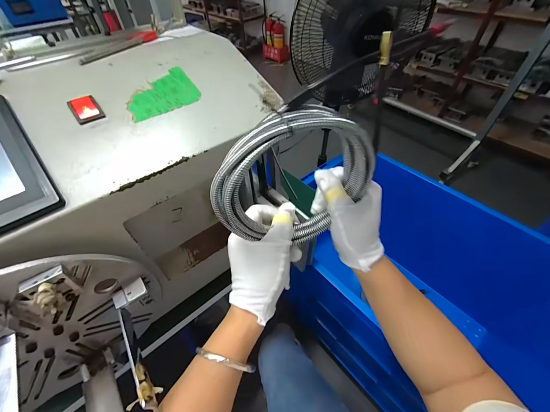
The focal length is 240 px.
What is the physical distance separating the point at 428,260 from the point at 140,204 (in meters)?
1.160

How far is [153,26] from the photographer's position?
367 millimetres

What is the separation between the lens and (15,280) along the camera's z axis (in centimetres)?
19.9

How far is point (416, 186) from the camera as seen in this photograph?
38.66 inches

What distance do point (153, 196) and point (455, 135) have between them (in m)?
2.001

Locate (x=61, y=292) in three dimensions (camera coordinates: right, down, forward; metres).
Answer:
(-0.190, 0.077, 0.217)

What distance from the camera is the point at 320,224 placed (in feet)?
0.886

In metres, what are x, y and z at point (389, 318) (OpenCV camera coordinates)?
(0.137, 0.135, 0.293)

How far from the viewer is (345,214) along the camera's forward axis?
23.7 cm

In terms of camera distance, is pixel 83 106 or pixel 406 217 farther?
pixel 406 217

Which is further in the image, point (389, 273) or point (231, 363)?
point (389, 273)

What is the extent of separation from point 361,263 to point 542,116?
6.969ft

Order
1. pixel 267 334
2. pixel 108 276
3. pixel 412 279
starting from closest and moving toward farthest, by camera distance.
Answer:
pixel 108 276 < pixel 267 334 < pixel 412 279

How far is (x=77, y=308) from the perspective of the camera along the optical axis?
0.831 ft

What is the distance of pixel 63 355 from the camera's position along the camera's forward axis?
272 mm

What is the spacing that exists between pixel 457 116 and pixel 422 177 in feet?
4.428

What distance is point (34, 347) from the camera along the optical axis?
242mm

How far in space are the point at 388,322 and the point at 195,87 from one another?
1.229 ft

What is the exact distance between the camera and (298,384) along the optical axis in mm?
521

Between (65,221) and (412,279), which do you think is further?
(412,279)

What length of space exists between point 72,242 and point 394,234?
1228 mm

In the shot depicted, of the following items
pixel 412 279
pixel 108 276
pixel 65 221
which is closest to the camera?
pixel 65 221

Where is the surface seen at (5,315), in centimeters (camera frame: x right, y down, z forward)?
(-21.6, 8.8, 19.6)
